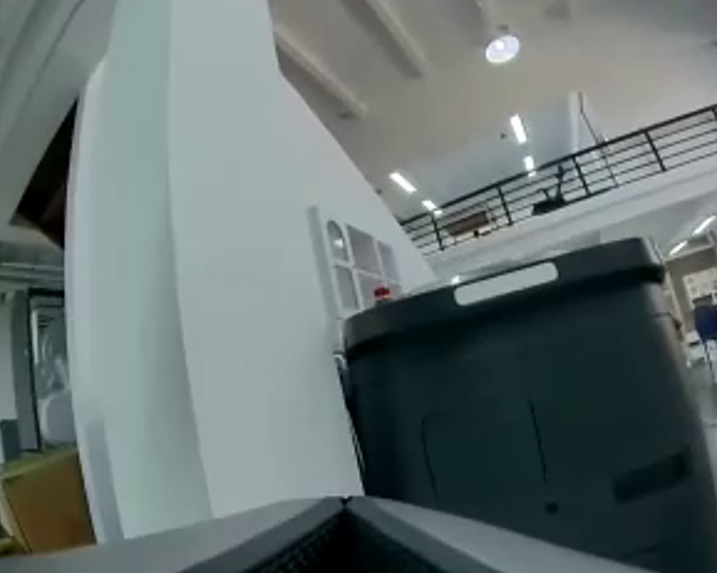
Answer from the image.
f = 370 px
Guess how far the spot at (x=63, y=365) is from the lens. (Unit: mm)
1577
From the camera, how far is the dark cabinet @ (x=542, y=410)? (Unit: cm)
44
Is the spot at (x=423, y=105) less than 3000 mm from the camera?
no
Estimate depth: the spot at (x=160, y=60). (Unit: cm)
40
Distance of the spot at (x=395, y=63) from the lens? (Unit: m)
4.96
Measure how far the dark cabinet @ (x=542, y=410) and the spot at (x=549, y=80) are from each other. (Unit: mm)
5752
